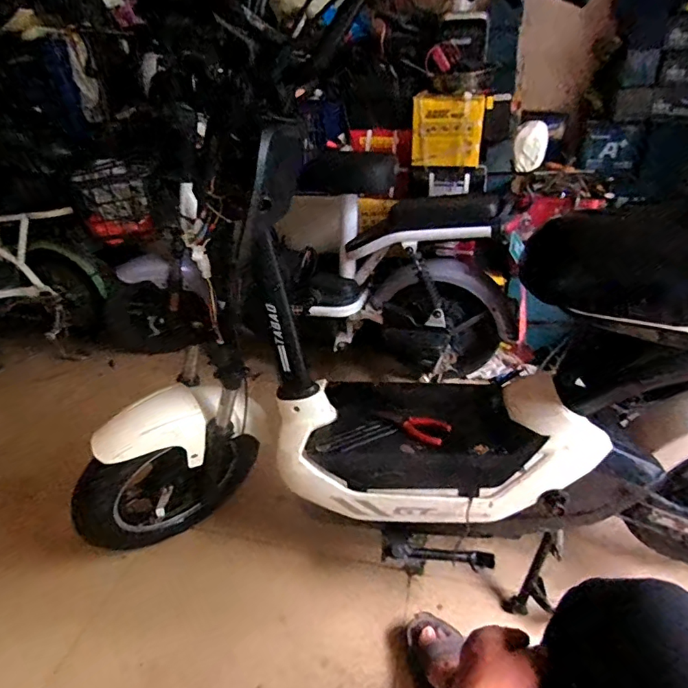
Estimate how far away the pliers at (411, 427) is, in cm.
85.4
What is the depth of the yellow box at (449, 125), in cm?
136.7
